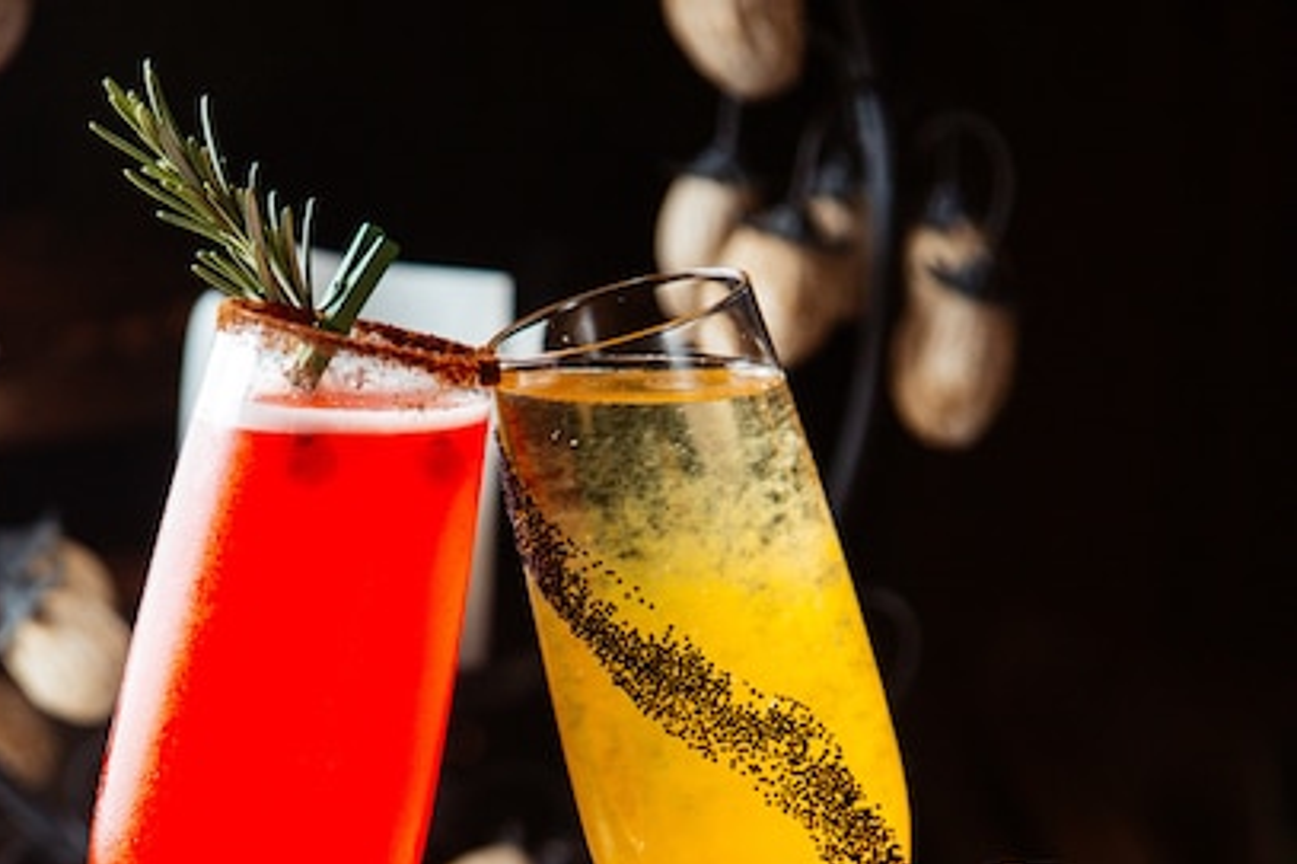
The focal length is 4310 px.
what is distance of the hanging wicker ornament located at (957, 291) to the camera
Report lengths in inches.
It's 33.3 inches away.

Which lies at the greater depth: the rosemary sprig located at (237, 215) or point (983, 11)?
Point (983, 11) is further away.

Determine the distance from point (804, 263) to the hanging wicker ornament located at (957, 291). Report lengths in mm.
Roughly 37 millimetres.

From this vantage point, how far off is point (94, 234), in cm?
The depth is 82.6 centimetres.

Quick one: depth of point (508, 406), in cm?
Close to 63.2 centimetres.

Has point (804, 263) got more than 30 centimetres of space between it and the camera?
yes

